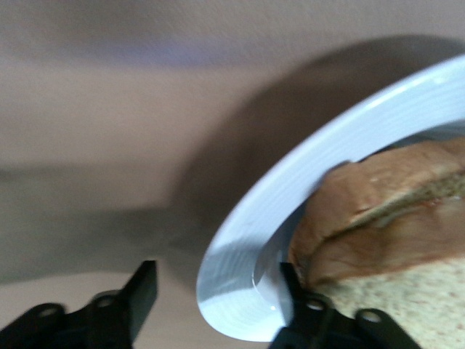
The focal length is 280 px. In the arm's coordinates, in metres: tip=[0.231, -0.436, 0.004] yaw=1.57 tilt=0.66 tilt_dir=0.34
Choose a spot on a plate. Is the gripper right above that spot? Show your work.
Plate: pixel (237, 301)
Spot straight below the gripper: (217, 284)
Gap right in the image ≈ 0.010 m
Gap up in the image ≈ -0.006 m
Image right, in the arm's axes = (cos(yaw), sin(yaw)) = (cos(1.57), sin(1.57)) = (0.001, 1.000)
Image up, in the arm's axes = (-sin(yaw), cos(yaw)) = (-1.000, 0.001)
Move = gap right × image right + gap up × image up = 0.010 × (0.001, 1.000) + (-0.006) × (-1.000, 0.001) = (0.006, 0.010) m
Goal = tip + move = (0.231, -0.436) + (0.006, 0.010) = (0.237, -0.426) m
Length of the move = √(0.006² + 0.010²) = 0.012 m
Lined up (within 0.02 m)? 0.012 < 0.02, so yes
